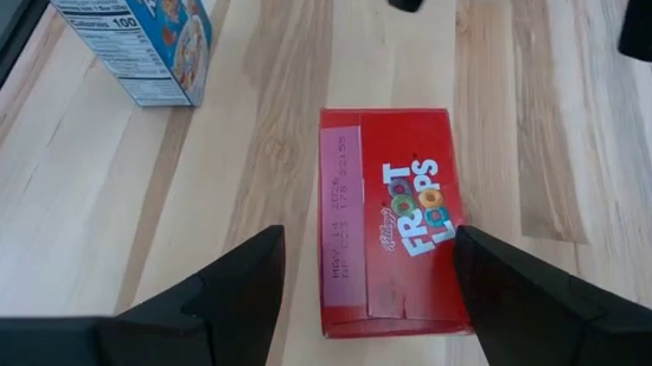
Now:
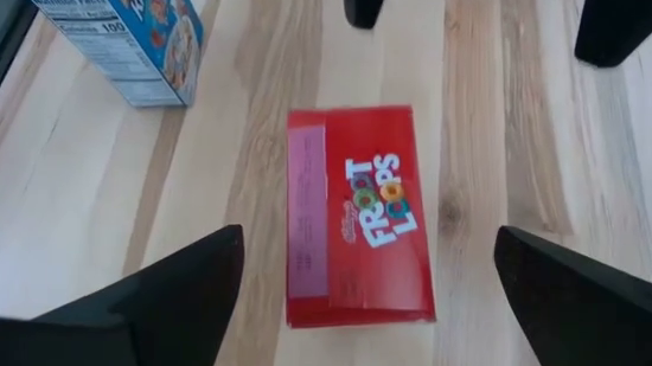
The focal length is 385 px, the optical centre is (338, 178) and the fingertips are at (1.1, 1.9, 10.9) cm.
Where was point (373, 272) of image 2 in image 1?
[412, 281]
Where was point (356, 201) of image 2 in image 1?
[394, 207]
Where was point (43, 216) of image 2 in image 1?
[42, 218]
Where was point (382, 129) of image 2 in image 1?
[419, 133]
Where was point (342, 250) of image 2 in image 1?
[380, 258]
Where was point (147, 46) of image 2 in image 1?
[158, 43]
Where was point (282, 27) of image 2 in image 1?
[293, 28]
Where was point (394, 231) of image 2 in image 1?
[432, 240]
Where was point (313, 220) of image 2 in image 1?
[349, 226]
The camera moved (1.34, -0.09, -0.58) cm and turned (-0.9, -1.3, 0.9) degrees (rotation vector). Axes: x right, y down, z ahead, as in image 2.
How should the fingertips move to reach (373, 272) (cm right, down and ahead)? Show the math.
Same point in image 1: (412, 281)
Lens distortion: small
Corrected for the turn = (412, 281) rotated by (0.9, 1.3, -0.9) degrees = (422, 274)
Disparity in x = 422 - 373 = 49 px
Pixels from centre = 422 - 338 = 84 px
Depth = (focal length · move right - pixels from centre · move ahead) / disparity = (385 · 1.34 - 84 · (-0.58)) / 49 = (515.9 - (-48.72)) / 49 = 564.62 / 49 = 11.5 cm
Right of the camera = (x - centre x) · depth / focal length = (373 - 338) · 11.5 / 385 = 1.0 cm
Down from the camera = (y - centre y) · depth / focal length = (272 - 178) · 11.5 / 385 = 2.8 cm
From the fingertips = (right, down, depth) - fingertips = (1.0, 2.8, 11.5) - (1.1, 1.9, 10.9) = (-0.1, 0.9, 0.6) cm
If I closed now, would that point be between the fingertips? maybe
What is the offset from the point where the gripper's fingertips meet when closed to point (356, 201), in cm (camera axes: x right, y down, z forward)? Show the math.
Same point in image 1: (394, 207)
Lens distortion: small
Corrected for the turn = (394, 207) rotated by (0.9, 1.3, -0.9) degrees = (403, 200)
Disparity in x = 403 - 356 = 47 px
Pixels from centre = 403 - 338 = 65 px
Depth = (focal length · move right - pixels from centre · move ahead) / disparity = (385 · 1.34 - 65 · (-0.58)) / 47 = (515.9 - (-37.7)) / 47 = 553.6 / 47 = 11.8 cm
Right of the camera = (x - centre x) · depth / focal length = (356 - 338) · 11.8 / 385 = 0.6 cm
Down from the camera = (y - centre y) · depth / focal length = (201 - 178) · 11.8 / 385 = 0.7 cm
From the fingertips = (right, down, depth) - fingertips = (0.6, 0.7, 11.8) - (1.1, 1.9, 10.9) = (-0.5, -1.2, 0.9) cm
If I closed now, would that point be between the fingertips? maybe
